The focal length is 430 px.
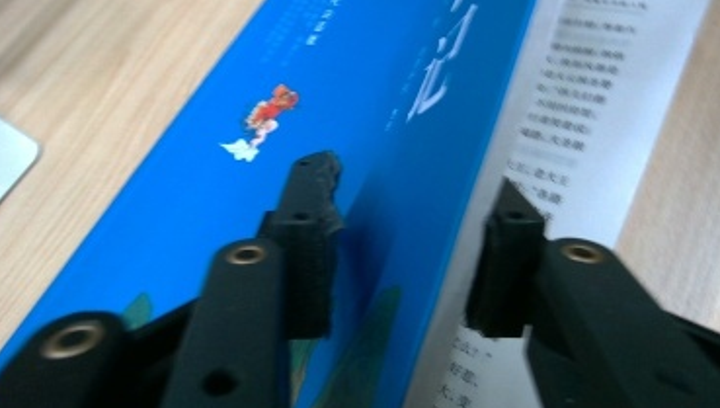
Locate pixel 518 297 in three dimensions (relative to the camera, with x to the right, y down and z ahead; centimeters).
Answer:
(3.0, 1.8, 8.2)

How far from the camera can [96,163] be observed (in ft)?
0.736

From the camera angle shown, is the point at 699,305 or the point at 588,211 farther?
the point at 588,211

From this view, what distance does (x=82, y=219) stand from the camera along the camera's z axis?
209 millimetres

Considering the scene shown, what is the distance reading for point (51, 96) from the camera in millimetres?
262

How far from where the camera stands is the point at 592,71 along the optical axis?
6.55 inches

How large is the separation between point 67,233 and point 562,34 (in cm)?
24.9

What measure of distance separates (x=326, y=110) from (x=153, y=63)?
14.2 centimetres

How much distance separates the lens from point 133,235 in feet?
0.555

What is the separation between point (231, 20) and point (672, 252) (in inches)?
9.45

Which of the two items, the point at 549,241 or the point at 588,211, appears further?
the point at 588,211

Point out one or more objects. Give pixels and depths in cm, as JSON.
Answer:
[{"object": "blue cover", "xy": [240, 131], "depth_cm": 17.8}]

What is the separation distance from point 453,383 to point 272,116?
12.3 cm

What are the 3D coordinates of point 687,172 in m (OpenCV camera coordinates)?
(0.110, -0.011, 0.141)

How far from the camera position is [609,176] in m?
0.147

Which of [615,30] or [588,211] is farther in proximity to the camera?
[615,30]

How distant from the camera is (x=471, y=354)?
13.7cm

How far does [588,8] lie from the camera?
17.9cm
